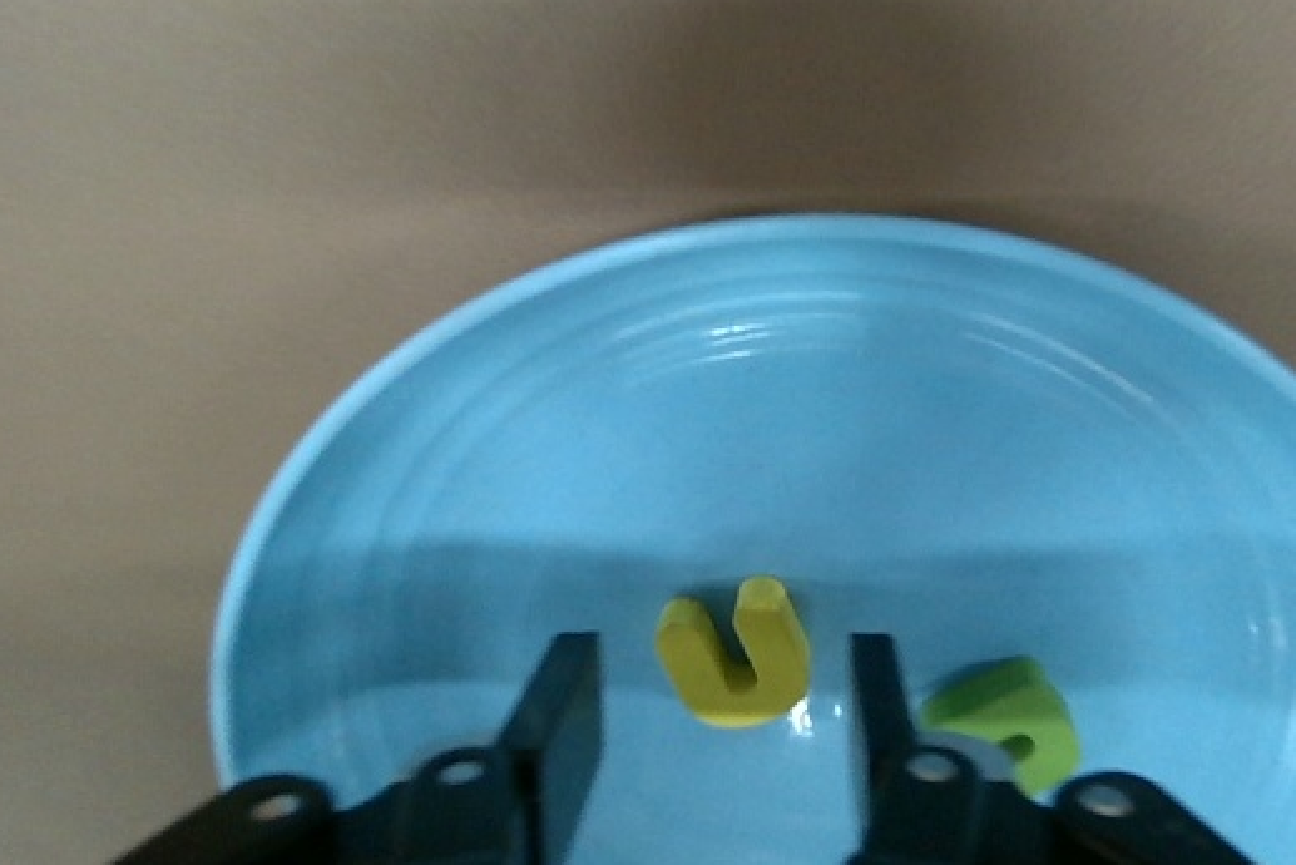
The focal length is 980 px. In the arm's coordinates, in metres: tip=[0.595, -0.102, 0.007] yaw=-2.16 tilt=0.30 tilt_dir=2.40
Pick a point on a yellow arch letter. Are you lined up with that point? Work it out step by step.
Yellow arch letter: pixel (730, 655)
Where the gripper would land: (721, 683)
Error right in the image ≈ 0.001 m
Error up in the image ≈ 0.001 m
Image right, in the arm's axes = (cos(yaw), sin(yaw)) = (cos(-2.16), sin(-2.16)) = (-0.556, -0.831)
Image up, in the arm's axes = (-sin(yaw), cos(yaw)) = (0.831, -0.556)
Move = error right * image right + error up * image up = 0.001 * (-0.556, -0.831) + 0.001 * (0.831, -0.556) = (0.000, -0.001) m
New position = tip + move = (0.595, -0.102) + (0.000, -0.001) = (0.595, -0.103) m
Distance to move = sqrt(0.000^2 + (-0.001)^2) = 0.001 m
Lined up (within 0.02 m)? 0.001 < 0.02, so yes
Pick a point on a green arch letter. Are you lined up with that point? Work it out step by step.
Green arch letter: pixel (1024, 718)
Where the gripper would land: (721, 683)
Error right in the image ≈ 0.052 m
Error up in the image ≈ -0.008 m
Image right, in the arm's axes = (cos(yaw), sin(yaw)) = (cos(-2.16), sin(-2.16)) = (-0.556, -0.831)
Image up, in the arm's axes = (-sin(yaw), cos(yaw)) = (0.831, -0.556)
Move = error right * image right + error up * image up = 0.052 * (-0.556, -0.831) + (-0.008) * (0.831, -0.556) = (-0.036, -0.039) m
New position = tip + move = (0.595, -0.102) + (-0.036, -0.039) = (0.559, -0.141) m
Distance to move = sqrt((-0.036)^2 + (-0.039)^2) = 0.053 m
Lined up (within 0.02 m)? 0.053 >= 0.02, so no
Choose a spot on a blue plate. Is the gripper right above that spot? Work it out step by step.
Blue plate: pixel (851, 387)
Where the gripper would land: (721, 683)
Error right in the image ≈ 0.022 m
Error up in the image ≈ 0.052 m
Image right, in the arm's axes = (cos(yaw), sin(yaw)) = (cos(-2.16), sin(-2.16)) = (-0.556, -0.831)
Image up, in the arm's axes = (-sin(yaw), cos(yaw)) = (0.831, -0.556)
Move = error right * image right + error up * image up = 0.022 * (-0.556, -0.831) + 0.052 * (0.831, -0.556) = (0.031, -0.047) m
New position = tip + move = (0.595, -0.102) + (0.031, -0.047) = (0.626, -0.149) m
Distance to move = sqrt(0.031^2 + (-0.047)^2) = 0.056 m
Lined up (within 0.02 m)? 0.056 >= 0.02, so no
